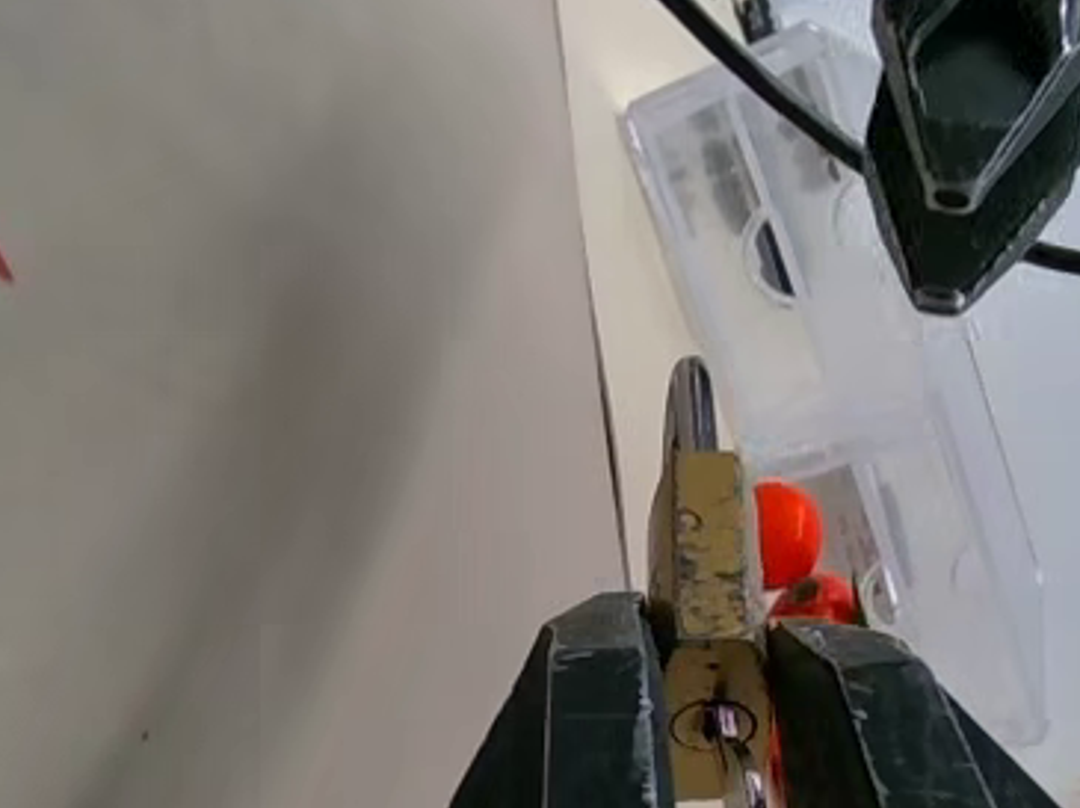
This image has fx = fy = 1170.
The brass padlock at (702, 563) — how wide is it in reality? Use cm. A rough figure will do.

1

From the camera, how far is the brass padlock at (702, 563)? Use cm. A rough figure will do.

10

